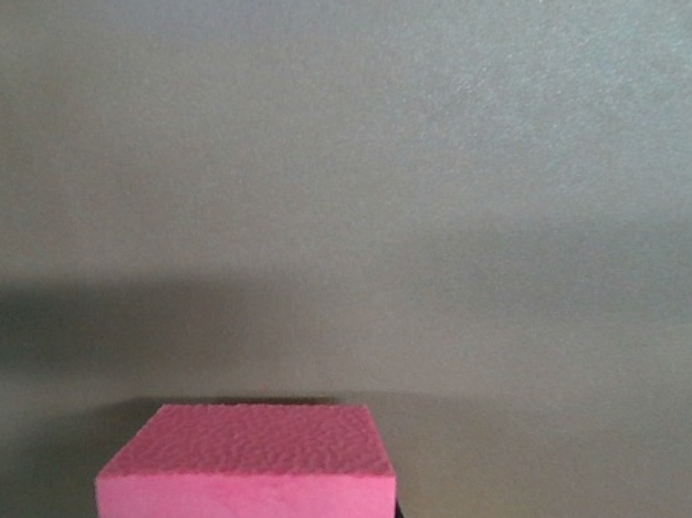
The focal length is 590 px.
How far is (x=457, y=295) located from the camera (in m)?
0.193

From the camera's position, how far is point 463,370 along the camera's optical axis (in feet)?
0.644

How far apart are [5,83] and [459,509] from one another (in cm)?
20.6

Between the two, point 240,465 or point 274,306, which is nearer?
point 240,465

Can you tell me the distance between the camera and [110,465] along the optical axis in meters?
0.115

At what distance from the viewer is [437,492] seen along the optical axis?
20.1 centimetres

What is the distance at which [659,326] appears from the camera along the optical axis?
19.6 centimetres

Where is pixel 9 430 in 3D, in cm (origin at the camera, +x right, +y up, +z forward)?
(-11.9, -6.0, 19.6)

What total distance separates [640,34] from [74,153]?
17.7cm

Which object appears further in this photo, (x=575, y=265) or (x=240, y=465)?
(x=575, y=265)

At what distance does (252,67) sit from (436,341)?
104mm

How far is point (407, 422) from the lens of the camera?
19.8cm

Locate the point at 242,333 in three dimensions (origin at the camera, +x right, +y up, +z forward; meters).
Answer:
(-0.035, -0.025, 0.193)

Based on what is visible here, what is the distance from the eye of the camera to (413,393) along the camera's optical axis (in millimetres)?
197

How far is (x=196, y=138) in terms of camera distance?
0.185m

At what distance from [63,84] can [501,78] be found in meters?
0.136
